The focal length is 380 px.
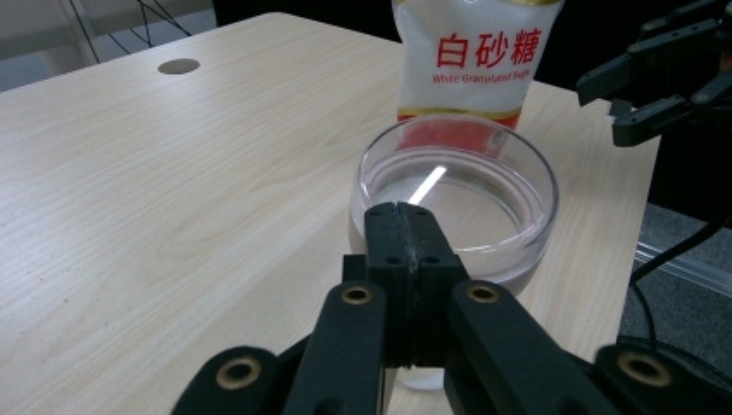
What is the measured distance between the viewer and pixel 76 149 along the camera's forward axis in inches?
12.79

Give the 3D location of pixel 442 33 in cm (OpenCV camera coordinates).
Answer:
(4.8, -10.9, 23.5)

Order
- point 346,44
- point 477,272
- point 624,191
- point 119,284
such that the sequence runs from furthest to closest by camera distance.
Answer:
1. point 346,44
2. point 624,191
3. point 119,284
4. point 477,272

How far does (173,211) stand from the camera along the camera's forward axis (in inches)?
10.79

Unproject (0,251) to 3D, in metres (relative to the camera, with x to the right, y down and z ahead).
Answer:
(-0.237, 0.028, 0.241)

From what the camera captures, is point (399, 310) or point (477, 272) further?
point (477, 272)

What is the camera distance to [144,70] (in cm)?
44.7

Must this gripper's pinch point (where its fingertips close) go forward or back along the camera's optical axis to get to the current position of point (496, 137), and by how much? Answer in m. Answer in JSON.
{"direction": "forward", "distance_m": 0.054}

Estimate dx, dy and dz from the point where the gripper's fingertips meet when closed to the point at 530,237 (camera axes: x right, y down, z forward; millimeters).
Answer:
(41, 2, 1)

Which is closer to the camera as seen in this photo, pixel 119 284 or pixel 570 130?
pixel 119 284

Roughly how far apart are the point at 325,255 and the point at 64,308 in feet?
0.50

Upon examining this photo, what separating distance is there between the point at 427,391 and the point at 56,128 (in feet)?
1.29

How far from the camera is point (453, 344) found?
7.7cm

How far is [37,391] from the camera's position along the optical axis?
0.594ft

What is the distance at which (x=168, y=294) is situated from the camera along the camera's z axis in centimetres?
22.4

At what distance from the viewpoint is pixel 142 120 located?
14.39 inches

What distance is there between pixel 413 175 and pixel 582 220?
18.7 cm

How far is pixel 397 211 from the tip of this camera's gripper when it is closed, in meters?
0.009

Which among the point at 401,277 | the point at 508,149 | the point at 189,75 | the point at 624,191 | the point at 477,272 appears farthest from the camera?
the point at 189,75

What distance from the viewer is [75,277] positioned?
0.23 meters

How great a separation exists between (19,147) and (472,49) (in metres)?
0.38

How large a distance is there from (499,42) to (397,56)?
0.995 feet

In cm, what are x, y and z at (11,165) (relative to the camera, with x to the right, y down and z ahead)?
(-29.1, -3.5, 30.5)

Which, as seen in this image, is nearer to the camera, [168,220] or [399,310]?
[399,310]

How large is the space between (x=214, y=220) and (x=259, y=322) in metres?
0.09

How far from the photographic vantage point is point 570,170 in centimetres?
33.1

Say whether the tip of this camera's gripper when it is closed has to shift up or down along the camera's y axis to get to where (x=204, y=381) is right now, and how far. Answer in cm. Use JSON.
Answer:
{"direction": "down", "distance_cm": 1.8}
